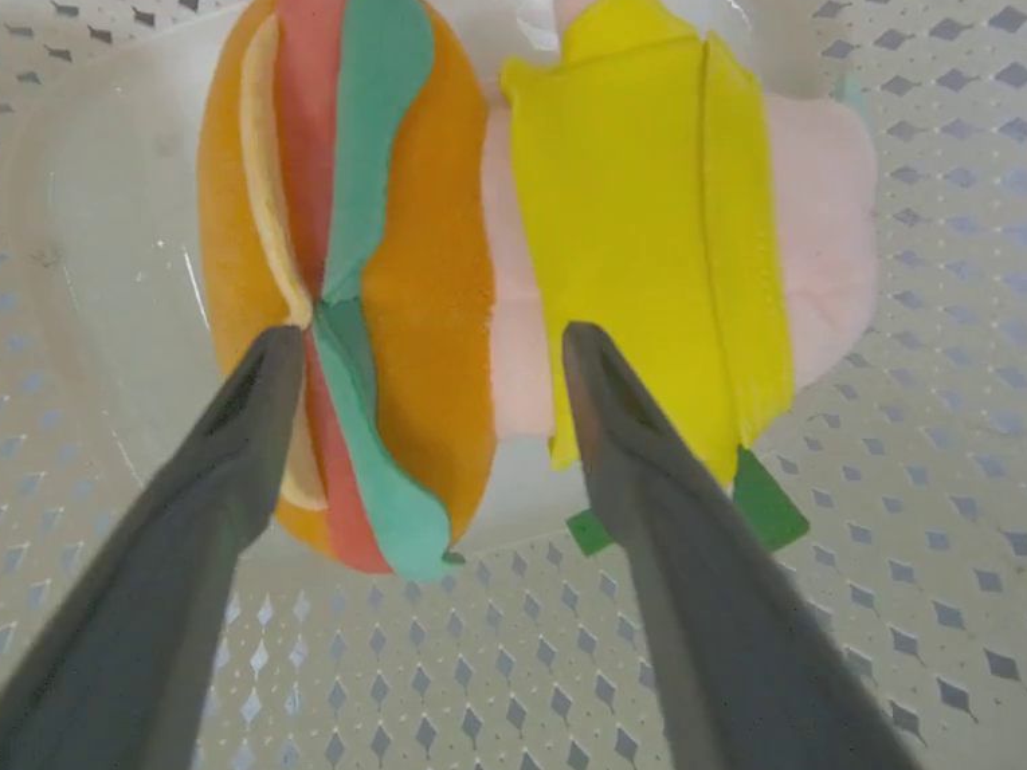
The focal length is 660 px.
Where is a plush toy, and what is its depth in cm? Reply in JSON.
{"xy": [641, 197], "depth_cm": 13.4}
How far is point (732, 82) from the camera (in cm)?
13.6
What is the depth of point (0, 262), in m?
0.185
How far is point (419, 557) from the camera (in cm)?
14.2
